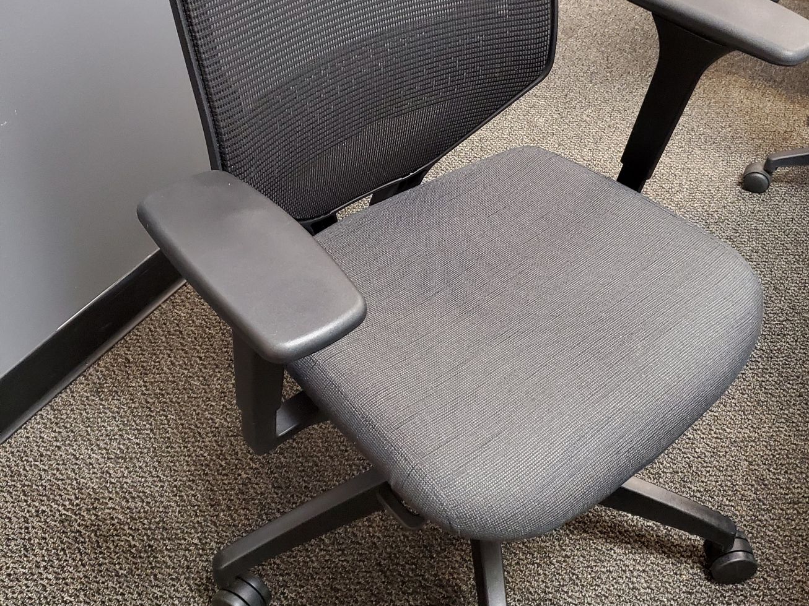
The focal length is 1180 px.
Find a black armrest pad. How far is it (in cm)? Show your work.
Pixel: (253, 264)
Edge pixels: (158, 190), (339, 337)
Size in pixels = √((339 - 158)² + (337 - 190)²) = 233 px
Real size ≈ 20.8 cm
Distance = focal length × real size / size in pixels = 1180 × 20.8 / 233 = 105.3 cm
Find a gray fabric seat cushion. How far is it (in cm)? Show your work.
Pixel: (528, 341)
Edge pixels: (311, 394), (757, 280)
Size in pixels = √((757 - 311)² + (394 - 280)²) = 460 px
Real size ≈ 50.6 cm
Distance = focal length × real size / size in pixels = 1180 × 50.6 / 460 = 129.8 cm
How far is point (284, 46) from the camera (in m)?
1.255
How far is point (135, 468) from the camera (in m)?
1.752
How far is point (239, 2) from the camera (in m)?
1.189
